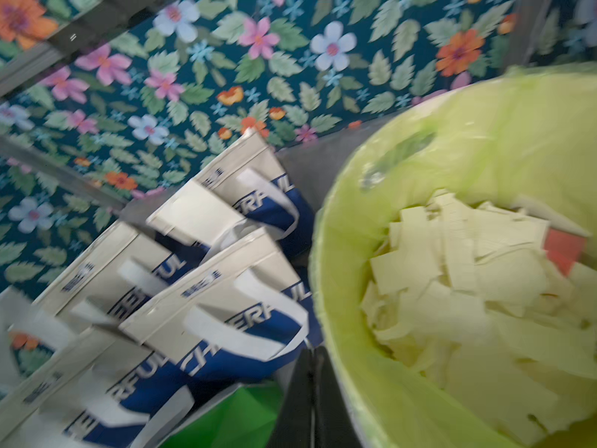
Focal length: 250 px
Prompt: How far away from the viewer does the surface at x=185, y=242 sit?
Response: around 0.420 meters

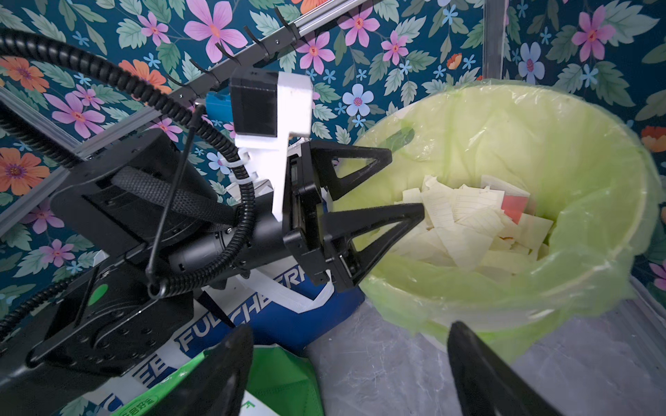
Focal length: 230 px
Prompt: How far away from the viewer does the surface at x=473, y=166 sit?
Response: around 0.332 meters

